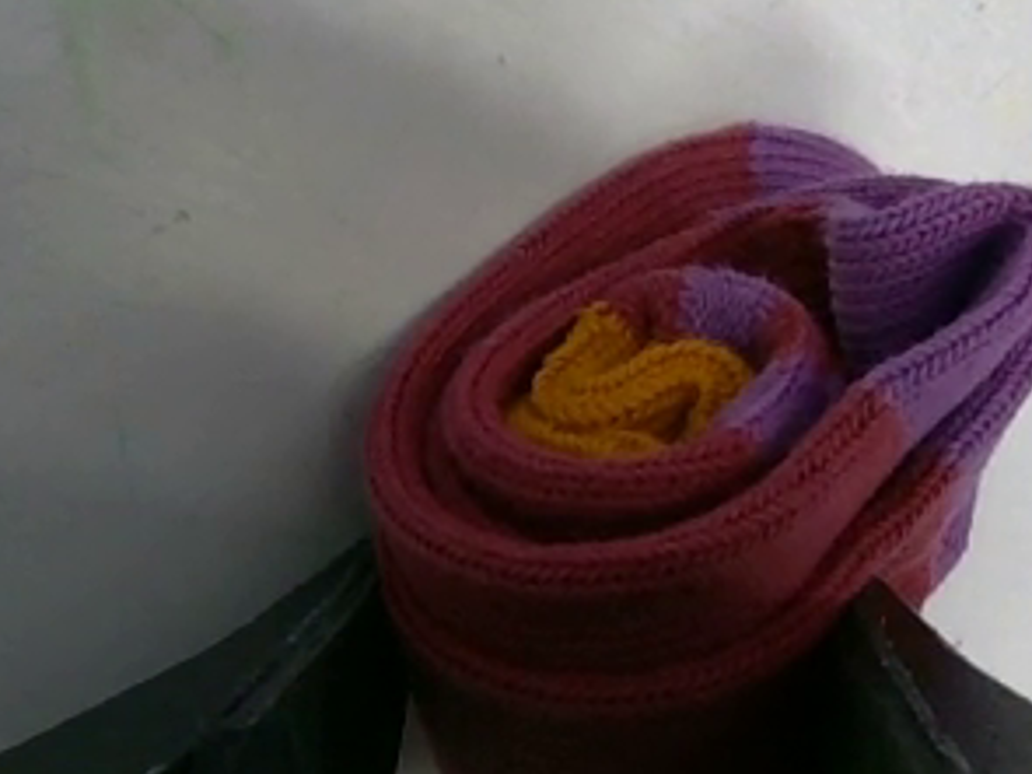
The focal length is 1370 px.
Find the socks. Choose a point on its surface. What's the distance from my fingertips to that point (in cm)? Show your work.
Where the fingertips would meet: at (605, 575), depth: about 14.9 cm
Socks: at (701, 457), depth: about 12.2 cm
Ahead = object depth - fingertip depth = 12.2 - 14.9 = -2.7 cm
Right of the fingertips: about 1.0 cm
Down from the fingertips: about -1.4 cm
Straight-line distance = sqrt(ahead^2 + right^2 + down^2) = sqrt((-2.7)^2 + 1.0^2 + (-1.4)^2) = 3.2 cm
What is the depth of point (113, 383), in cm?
12.4
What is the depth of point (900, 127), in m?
0.190
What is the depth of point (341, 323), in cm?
13.9
